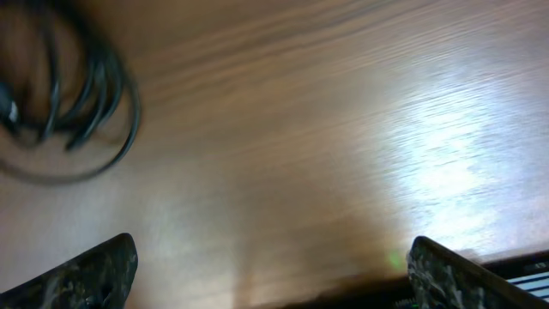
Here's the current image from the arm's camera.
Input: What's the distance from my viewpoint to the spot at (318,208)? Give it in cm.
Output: 29.4 cm
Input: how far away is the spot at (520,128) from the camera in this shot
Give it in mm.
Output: 250 mm
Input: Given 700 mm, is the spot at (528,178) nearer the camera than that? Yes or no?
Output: Yes
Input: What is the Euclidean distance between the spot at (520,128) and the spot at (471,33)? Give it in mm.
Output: 107 mm
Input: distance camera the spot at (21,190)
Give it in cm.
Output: 28.1 cm
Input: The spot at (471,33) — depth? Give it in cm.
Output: 21.1 cm
